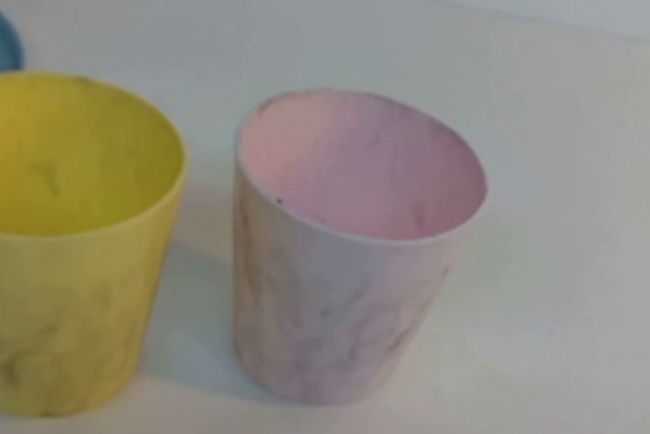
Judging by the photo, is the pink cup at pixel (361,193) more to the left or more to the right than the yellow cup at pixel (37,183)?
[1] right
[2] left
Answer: [1]
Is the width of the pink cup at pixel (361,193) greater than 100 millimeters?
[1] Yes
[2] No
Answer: [2]
